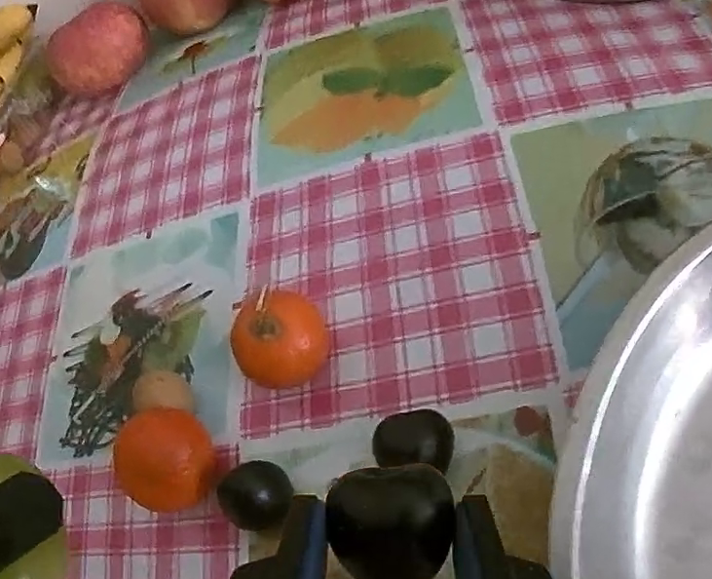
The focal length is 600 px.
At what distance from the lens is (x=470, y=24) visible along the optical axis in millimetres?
304

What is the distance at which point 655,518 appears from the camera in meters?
0.156

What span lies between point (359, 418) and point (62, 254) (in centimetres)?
22.2

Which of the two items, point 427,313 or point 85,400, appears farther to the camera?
point 85,400

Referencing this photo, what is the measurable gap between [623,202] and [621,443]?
10.5cm

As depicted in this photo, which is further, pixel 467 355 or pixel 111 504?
pixel 111 504

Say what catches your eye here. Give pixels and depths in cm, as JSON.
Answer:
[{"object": "tabletop", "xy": [387, 237], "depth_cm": 24.9}]

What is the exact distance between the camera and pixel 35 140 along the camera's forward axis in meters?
0.420

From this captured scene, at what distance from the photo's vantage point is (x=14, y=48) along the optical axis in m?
0.404

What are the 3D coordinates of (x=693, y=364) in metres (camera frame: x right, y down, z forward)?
(0.109, 0.022, 0.170)

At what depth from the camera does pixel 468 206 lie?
24.3 centimetres

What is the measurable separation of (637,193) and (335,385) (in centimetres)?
14.2

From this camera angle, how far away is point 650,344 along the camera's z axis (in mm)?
161

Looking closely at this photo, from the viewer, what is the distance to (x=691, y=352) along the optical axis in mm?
169

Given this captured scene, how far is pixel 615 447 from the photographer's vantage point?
0.154 m

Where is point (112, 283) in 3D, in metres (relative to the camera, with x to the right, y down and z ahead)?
(-0.129, -0.006, 0.299)

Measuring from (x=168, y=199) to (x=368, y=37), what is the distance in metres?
0.145

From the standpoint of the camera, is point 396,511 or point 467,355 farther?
point 467,355
